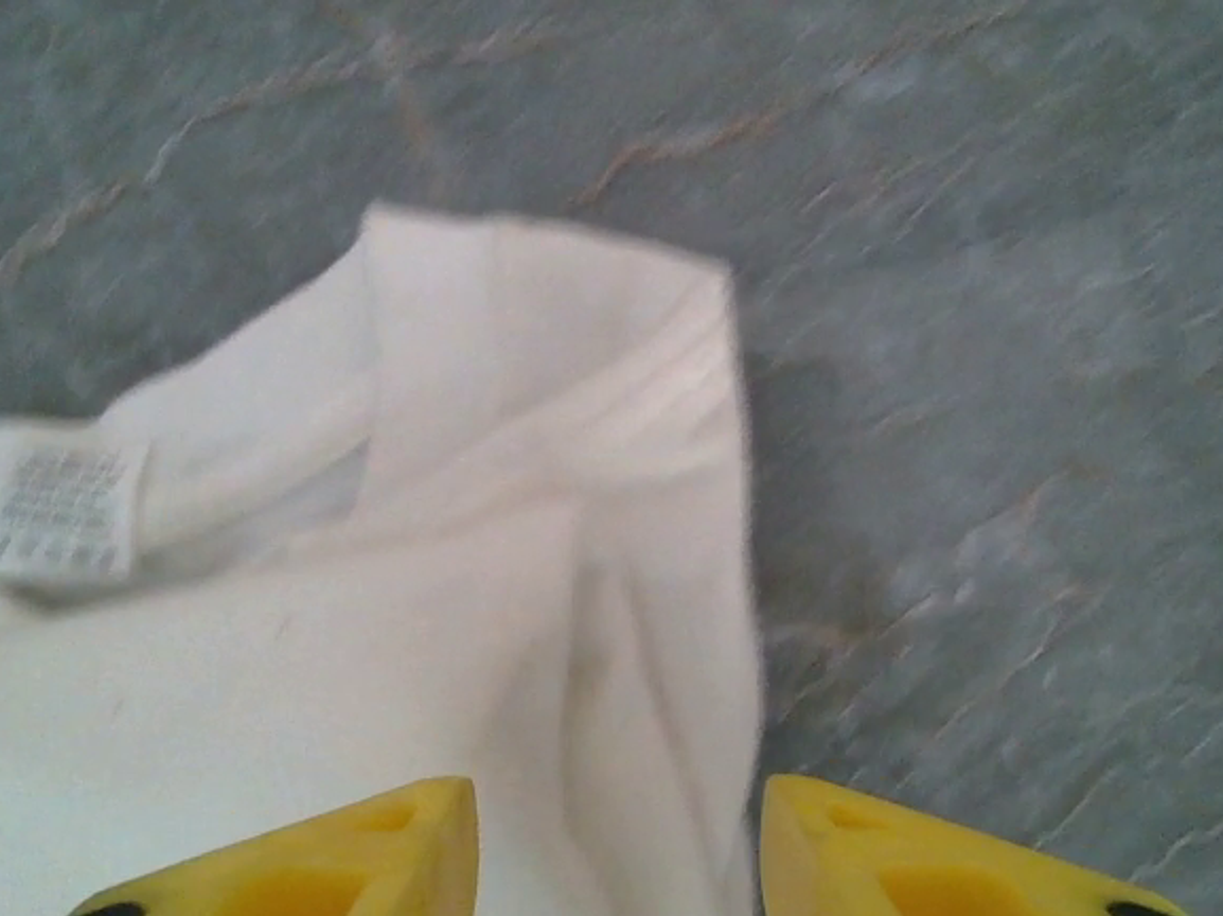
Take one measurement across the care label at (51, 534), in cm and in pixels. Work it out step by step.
Real size ≈ 2.7 cm
Edges: (45, 585), (63, 444)
Size in the image = √((63 − 45)² + (585 − 444)²) = 142 px
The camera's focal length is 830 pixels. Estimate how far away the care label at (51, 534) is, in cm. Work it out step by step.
Distance = focal length × real size ÷ size in the image = 830 × 2.7 ÷ 142 = 15.8 cm
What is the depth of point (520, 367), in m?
0.144
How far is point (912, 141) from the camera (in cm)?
13.3
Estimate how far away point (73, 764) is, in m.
0.128
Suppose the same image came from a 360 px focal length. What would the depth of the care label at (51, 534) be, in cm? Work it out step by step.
Distance = focal length × real size ÷ size in the image = 360 × 2.7 ÷ 142 = 6.8 cm
